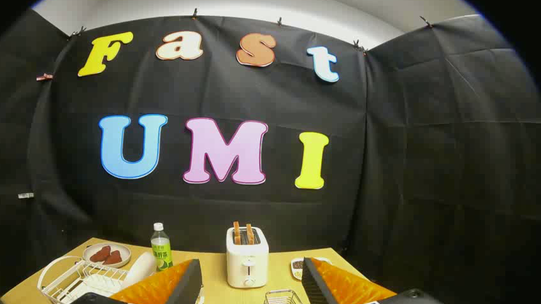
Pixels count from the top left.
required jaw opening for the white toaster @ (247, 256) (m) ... 0.118
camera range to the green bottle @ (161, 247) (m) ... 0.544
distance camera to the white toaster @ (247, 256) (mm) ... 521
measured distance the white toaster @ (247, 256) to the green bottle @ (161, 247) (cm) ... 25.9
